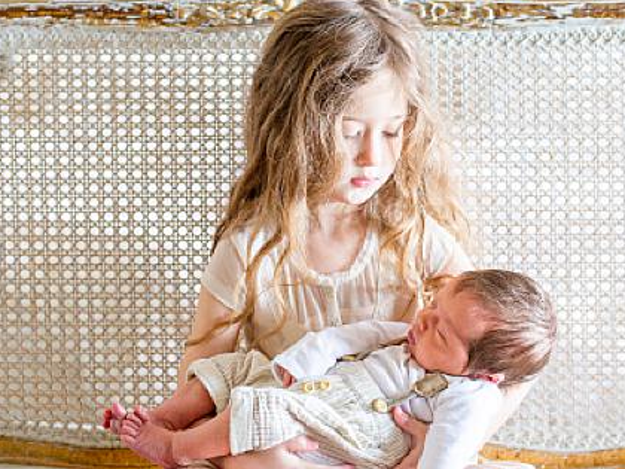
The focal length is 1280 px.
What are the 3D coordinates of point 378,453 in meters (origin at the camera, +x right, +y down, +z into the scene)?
(0.07, 0.24, 1.43)

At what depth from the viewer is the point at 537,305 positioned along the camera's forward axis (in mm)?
1373

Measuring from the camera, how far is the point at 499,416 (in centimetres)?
151

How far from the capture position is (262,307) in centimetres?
155

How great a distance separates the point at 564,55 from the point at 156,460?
744mm

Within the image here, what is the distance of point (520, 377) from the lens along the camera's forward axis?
141 cm

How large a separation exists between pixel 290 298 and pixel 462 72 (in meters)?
0.39

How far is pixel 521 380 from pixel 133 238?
22.6 inches

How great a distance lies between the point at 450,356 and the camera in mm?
1381

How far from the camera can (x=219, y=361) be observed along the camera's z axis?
1.52 metres

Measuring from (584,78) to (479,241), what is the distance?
258mm

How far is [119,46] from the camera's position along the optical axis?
5.58ft

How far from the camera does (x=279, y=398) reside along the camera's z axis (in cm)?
142

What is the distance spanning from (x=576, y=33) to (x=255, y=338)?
59 centimetres

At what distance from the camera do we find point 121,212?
5.63 feet

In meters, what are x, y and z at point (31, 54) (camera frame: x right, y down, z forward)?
(-0.38, -0.25, 1.76)

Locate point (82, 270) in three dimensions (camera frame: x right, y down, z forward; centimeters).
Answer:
(-31, 5, 172)

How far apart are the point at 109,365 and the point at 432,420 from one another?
20.1 inches
